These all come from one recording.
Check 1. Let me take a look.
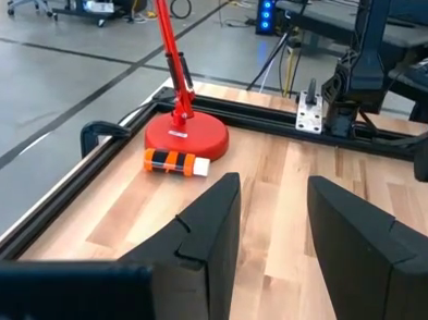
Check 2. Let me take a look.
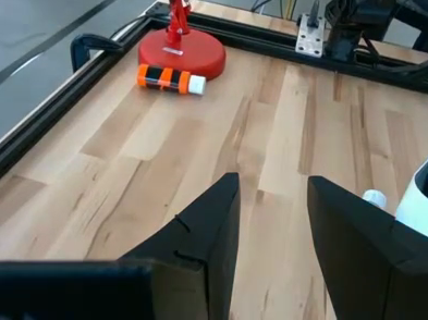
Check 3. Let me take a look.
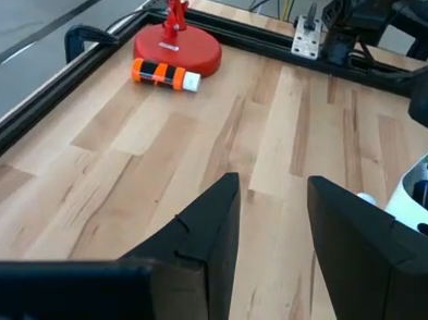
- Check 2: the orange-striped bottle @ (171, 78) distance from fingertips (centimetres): 43.7
